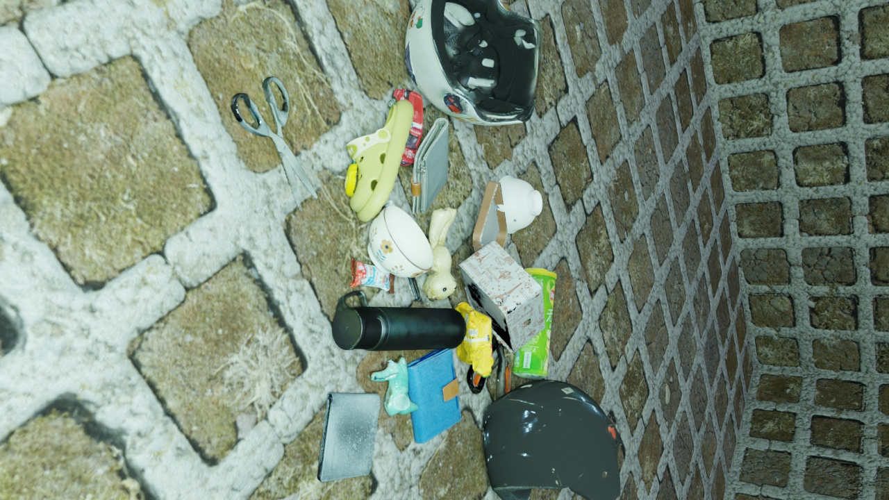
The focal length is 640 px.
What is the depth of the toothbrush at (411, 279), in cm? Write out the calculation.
Opposite edges: (388, 202), (416, 300)
Real size parallel to the image plane ≈ 16.1 cm
Apparent size = sqrt((416 - 388)^2 + (300 - 202)^2) = 102 px
Distance from the camera = focal length * real size / apparent size = 640 * 16.1 / 102 = 101.0 cm
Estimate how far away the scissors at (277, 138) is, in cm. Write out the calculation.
Opposite edges: (239, 93), (300, 208)
Real size parallel to the image plane ≈ 16.7 cm
Apparent size = sqrt((300 - 239)^2 + (208 - 93)^2) = 130 px
Distance from the camera = focal length * real size / apparent size = 640 * 16.7 / 130 = 82.2 cm
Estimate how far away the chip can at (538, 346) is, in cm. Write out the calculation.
Opposite edges: (540, 267), (529, 379)
Real size parallel to the image plane ≈ 22.8 cm
Apparent size = sqrt((540 - 529)^2 + (379 - 267)^2) = 113 px
Distance from the camera = focal length * real size / apparent size = 640 * 22.8 / 113 = 129.1 cm
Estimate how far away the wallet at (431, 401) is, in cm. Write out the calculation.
Opposite edges: (427, 353), (437, 434)
Real size parallel to the image plane ≈ 13.5 cm
Apparent size = sqrt((437 - 427)^2 + (434 - 353)^2) = 82 px
Distance from the camera = focal length * real size / apparent size = 640 * 13.5 / 82 = 105.4 cm
